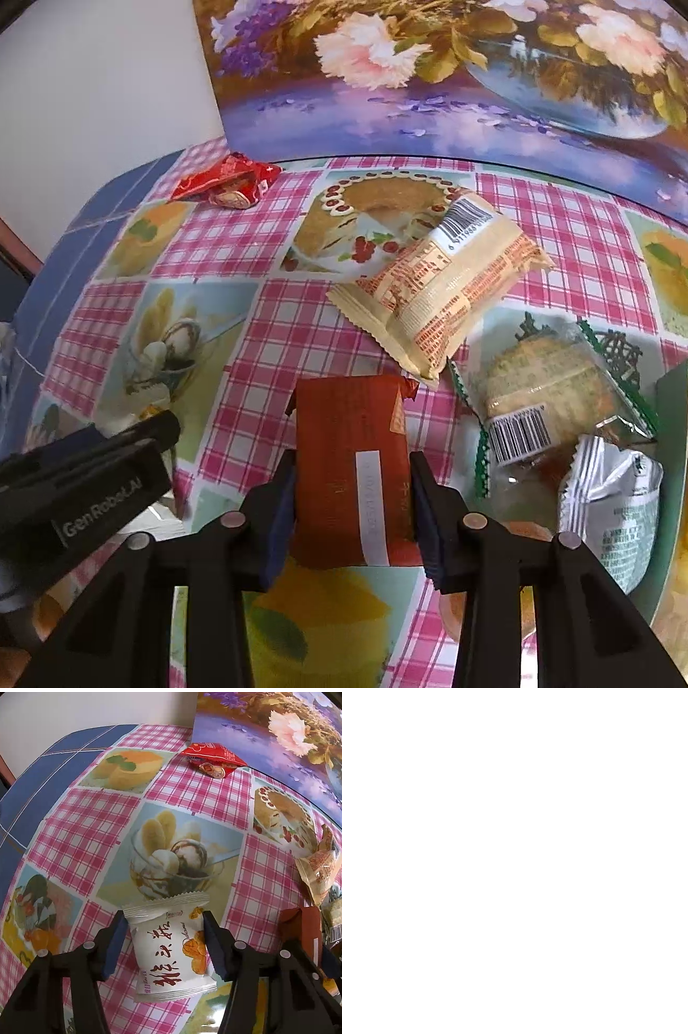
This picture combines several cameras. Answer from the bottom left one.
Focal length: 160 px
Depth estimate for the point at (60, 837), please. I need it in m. 0.160
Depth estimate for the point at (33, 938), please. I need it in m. 0.114
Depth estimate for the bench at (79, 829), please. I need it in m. 0.162
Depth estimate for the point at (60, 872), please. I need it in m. 0.143
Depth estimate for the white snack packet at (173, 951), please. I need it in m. 0.092
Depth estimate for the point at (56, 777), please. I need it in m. 0.212
